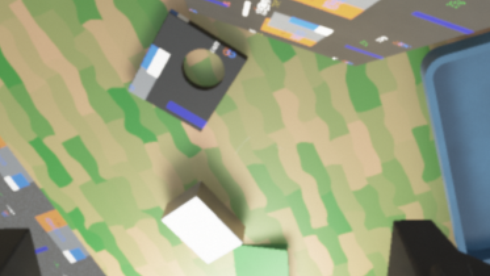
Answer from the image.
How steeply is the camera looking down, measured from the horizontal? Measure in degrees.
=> 61
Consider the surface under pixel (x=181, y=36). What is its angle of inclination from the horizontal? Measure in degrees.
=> 0
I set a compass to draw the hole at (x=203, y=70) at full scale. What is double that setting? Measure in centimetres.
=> 3.3
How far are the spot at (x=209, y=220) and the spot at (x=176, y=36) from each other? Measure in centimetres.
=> 15.7
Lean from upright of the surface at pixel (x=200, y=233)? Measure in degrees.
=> 90
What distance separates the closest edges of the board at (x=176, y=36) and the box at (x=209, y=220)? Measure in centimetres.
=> 5.2
